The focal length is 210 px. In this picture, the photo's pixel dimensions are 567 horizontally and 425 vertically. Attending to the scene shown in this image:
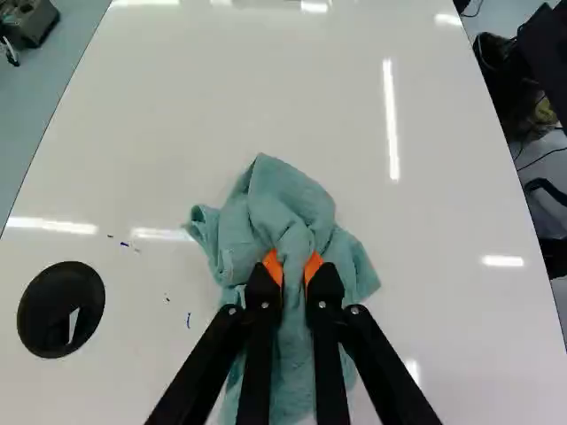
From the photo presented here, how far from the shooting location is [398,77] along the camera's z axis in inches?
11.79

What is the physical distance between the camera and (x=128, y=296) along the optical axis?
20.4 centimetres

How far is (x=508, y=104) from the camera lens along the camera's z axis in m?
0.999

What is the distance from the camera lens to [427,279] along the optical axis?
21.7 cm

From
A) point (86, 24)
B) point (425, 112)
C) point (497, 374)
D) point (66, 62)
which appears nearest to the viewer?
point (497, 374)

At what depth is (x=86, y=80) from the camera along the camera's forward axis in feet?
0.933

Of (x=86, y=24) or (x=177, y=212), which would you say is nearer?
(x=177, y=212)

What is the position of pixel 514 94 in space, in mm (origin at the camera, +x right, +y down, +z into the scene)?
(1013, -582, 924)

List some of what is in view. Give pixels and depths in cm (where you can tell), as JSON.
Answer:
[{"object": "round black grommet", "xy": [61, 310], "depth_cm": 19.6}, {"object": "towel", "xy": [292, 204]}, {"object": "tabletop", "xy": [239, 81], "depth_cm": 28.8}]

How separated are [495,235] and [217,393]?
0.996 ft

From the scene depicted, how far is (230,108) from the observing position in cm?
27.4

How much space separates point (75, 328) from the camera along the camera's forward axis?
7.57 inches

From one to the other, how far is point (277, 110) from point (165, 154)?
0.150 m

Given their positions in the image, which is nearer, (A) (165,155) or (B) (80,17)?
(A) (165,155)

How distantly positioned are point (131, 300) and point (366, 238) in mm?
244

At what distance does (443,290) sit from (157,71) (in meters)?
0.450

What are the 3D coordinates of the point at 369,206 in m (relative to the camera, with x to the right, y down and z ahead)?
(0.088, -0.017, 0.239)

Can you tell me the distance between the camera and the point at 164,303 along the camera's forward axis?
20.3cm
